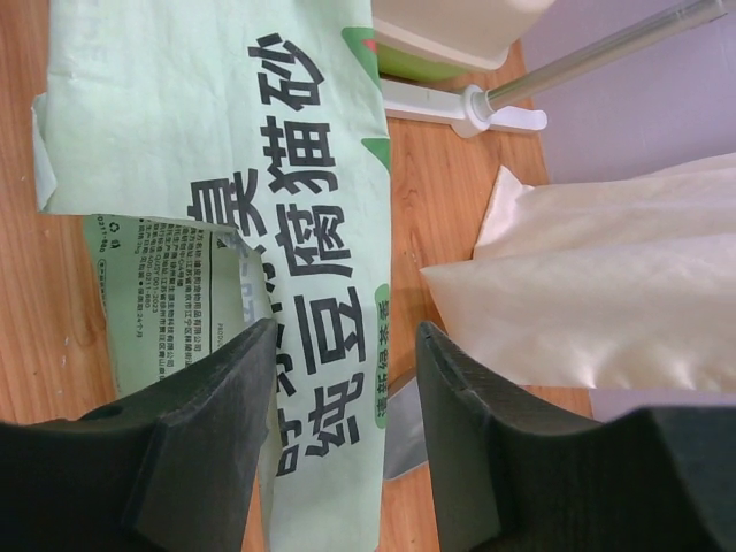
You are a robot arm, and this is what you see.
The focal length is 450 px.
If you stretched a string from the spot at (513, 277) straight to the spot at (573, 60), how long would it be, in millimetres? 261 mm
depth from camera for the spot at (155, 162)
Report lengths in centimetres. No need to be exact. 14 cm
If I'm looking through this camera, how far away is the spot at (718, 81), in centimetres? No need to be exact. 54 cm
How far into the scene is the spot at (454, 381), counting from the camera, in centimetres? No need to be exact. 9 cm
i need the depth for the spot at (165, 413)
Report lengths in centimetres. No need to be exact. 7 cm
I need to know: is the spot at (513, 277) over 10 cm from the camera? yes
